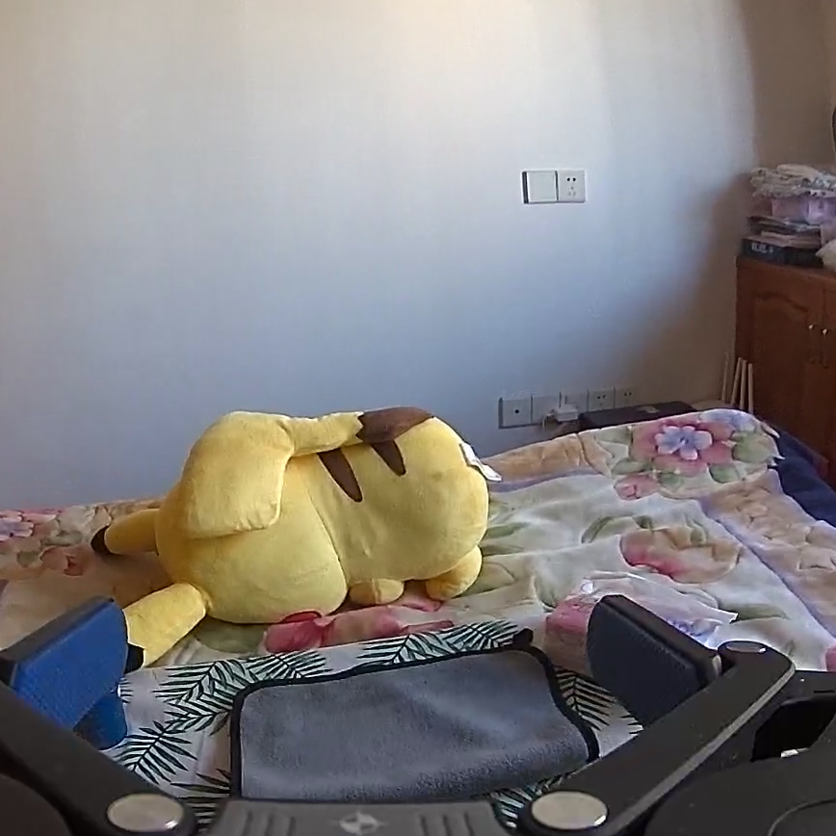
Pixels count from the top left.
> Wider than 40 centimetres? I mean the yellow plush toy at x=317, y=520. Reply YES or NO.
NO
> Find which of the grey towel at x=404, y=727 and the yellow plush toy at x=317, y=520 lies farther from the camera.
The yellow plush toy is further away.
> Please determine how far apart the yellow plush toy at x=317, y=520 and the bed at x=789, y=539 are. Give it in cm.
Roughly 60.6 centimetres.
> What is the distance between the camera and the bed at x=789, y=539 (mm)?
About 809 millimetres from the camera.
